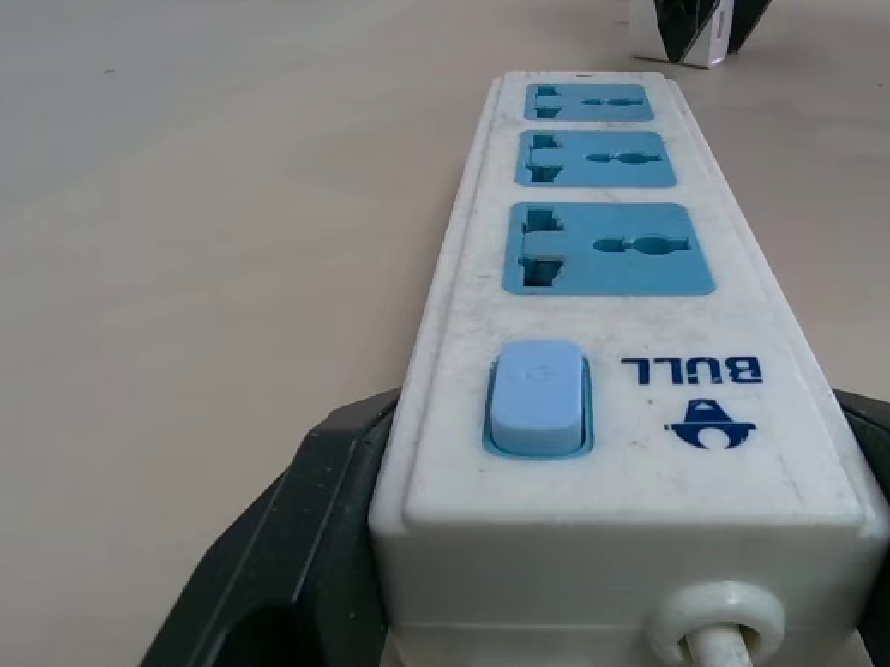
distance from camera to the switch (mm)? Reply in plain English.
=> Looks like 77mm.
Planning a pinch grasp on the switch: how wide is it (mm)? Reply in plain English.
=> Roughly 11mm.
